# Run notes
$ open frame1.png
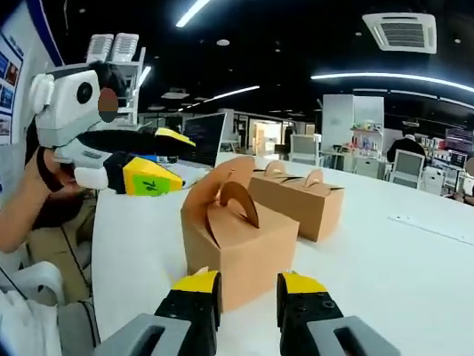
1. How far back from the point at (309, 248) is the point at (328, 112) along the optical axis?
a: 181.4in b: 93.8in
a
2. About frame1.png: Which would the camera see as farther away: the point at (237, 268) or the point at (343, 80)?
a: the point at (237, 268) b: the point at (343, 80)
b
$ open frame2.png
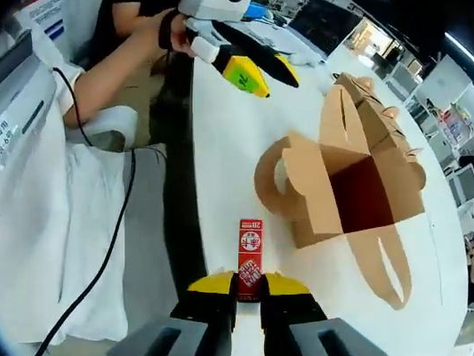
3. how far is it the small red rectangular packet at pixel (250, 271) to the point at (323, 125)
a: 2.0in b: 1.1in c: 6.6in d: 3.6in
c
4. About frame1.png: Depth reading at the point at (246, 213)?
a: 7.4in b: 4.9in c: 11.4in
a
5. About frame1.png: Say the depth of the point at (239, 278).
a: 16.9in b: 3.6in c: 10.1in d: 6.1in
d
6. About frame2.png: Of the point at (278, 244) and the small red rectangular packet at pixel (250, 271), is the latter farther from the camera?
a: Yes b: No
b
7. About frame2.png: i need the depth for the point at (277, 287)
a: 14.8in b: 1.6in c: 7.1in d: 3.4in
d
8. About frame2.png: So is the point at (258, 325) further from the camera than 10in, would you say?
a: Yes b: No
b
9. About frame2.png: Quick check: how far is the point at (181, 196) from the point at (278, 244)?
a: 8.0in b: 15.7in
a
